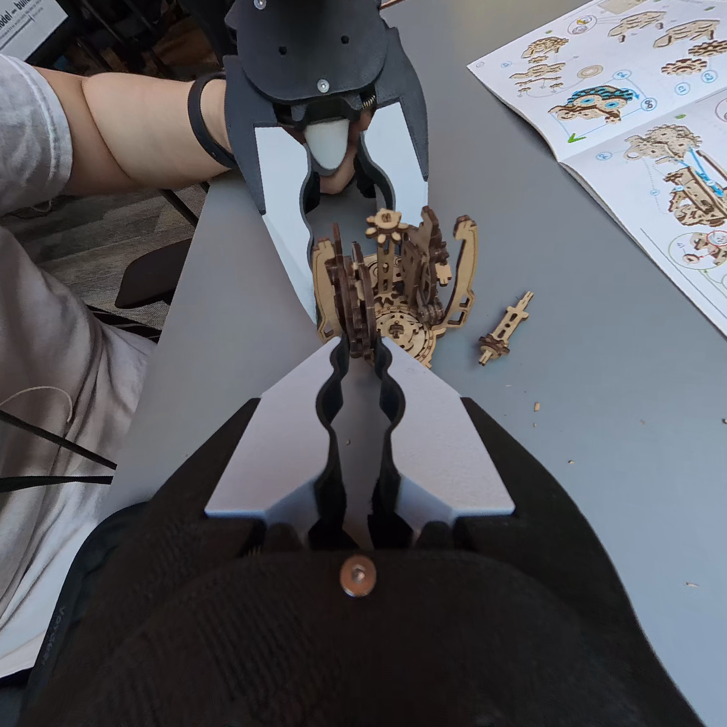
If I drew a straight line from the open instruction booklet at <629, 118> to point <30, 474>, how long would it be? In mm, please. 479 millimetres
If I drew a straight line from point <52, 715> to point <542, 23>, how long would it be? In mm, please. 447 millimetres
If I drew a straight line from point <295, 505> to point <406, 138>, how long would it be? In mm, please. 183 millimetres
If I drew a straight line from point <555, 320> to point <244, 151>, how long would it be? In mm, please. 184 millimetres
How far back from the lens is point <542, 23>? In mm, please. 261 millimetres
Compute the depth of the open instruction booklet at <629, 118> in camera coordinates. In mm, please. 195 millimetres
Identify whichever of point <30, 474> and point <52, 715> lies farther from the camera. Point <30, 474>
